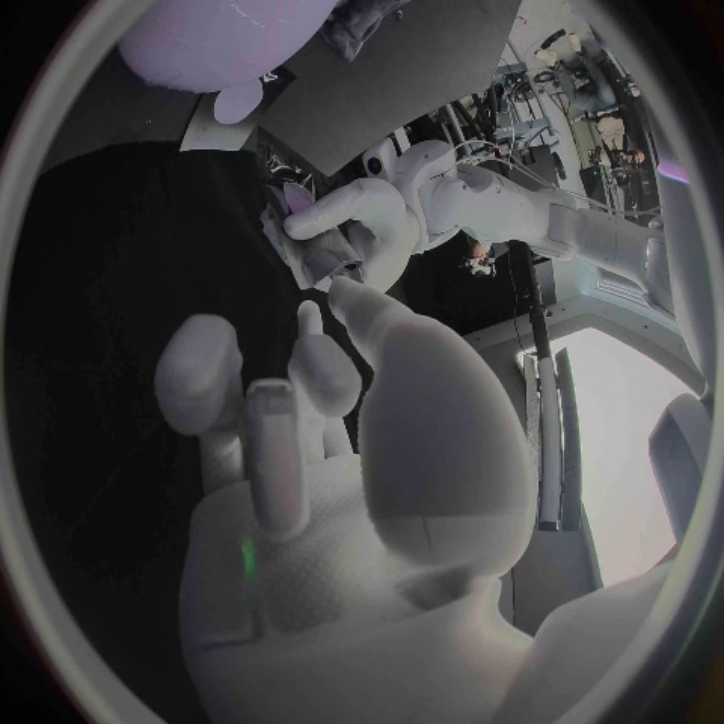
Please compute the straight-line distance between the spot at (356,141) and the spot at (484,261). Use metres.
Close to 1.898 metres.
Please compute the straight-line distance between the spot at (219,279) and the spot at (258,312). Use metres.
Close to 0.171 metres.
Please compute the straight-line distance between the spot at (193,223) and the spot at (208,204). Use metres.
Close to 0.103 metres.
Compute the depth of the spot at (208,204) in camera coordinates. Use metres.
0.511 metres, roughly.
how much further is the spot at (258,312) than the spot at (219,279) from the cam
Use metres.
0.131 metres farther.
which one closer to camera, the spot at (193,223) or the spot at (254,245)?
That's the spot at (193,223).
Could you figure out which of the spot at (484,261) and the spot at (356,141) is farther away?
The spot at (484,261), by depth.
